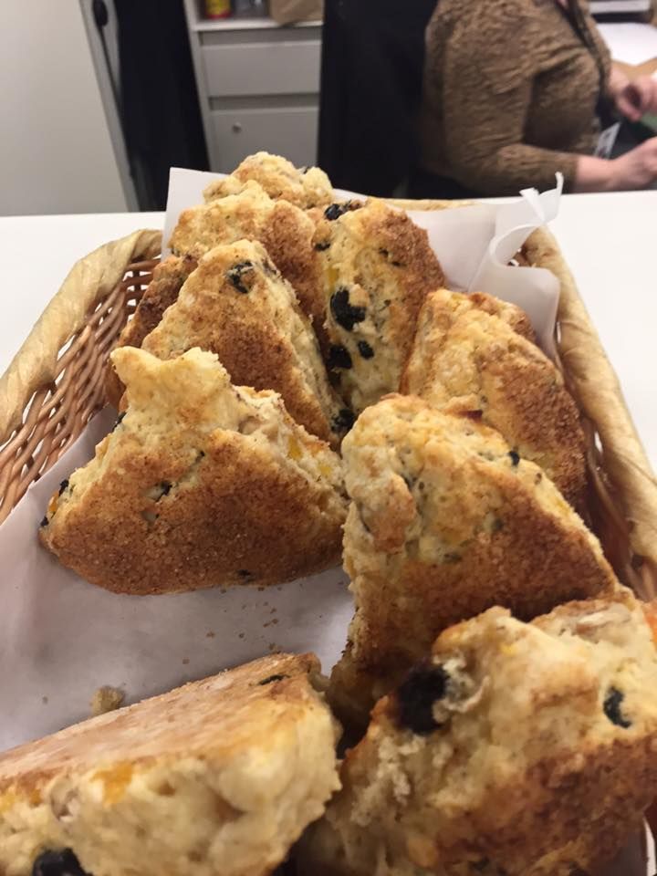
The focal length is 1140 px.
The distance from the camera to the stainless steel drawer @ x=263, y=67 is 12.1 feet.
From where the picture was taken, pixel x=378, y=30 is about 9.5 feet away.
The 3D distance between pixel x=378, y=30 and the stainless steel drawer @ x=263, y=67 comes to 2.8 feet.
